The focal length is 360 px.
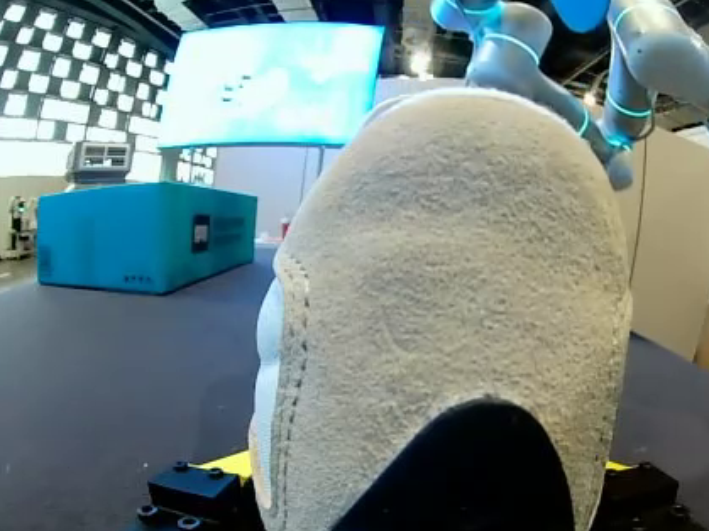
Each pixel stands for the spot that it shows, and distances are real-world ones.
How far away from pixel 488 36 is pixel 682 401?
1.839ft

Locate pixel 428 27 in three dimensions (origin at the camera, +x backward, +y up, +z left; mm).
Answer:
(-4616, 3756, -952)

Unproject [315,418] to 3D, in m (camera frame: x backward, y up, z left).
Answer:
(-0.055, -0.025, 0.007)

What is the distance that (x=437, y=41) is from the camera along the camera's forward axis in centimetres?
488.9

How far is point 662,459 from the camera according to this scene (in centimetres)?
11.6

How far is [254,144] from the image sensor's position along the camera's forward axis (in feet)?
5.053

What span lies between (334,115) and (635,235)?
81.36 inches

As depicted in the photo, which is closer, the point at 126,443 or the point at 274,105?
the point at 126,443

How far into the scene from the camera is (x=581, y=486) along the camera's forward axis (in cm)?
4.5

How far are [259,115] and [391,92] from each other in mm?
1111

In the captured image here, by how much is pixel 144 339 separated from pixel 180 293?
0.173 m

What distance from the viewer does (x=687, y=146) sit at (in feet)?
5.448

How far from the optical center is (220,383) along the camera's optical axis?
0.674ft

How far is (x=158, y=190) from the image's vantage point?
38.8 centimetres

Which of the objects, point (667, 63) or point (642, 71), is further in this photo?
point (642, 71)

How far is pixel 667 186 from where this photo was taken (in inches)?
69.46

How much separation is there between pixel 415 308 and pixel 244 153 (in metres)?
2.729

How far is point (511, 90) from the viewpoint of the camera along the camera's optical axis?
46.5cm

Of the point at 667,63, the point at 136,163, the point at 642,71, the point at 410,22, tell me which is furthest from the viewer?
the point at 410,22

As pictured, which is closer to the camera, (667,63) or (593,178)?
(593,178)

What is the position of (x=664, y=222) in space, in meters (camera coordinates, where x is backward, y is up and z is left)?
(-1.805, 0.395, -2.121)

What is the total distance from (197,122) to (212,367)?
1.623 metres

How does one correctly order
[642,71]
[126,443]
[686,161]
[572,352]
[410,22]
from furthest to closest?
1. [410,22]
2. [686,161]
3. [642,71]
4. [126,443]
5. [572,352]
